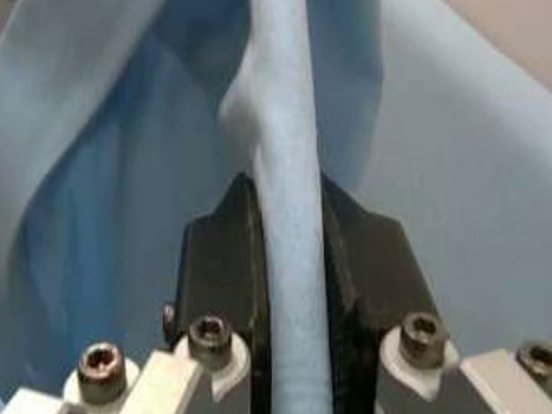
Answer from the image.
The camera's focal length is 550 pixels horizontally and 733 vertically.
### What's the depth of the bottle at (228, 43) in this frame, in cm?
I don't see any bottle in this image.

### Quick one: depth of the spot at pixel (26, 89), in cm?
Roughly 16.1 cm from the viewpoint.

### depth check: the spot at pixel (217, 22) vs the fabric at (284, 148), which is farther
That's the spot at pixel (217, 22).

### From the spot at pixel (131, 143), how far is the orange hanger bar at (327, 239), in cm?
I can't tell, because I don't see any orange hanger bar.

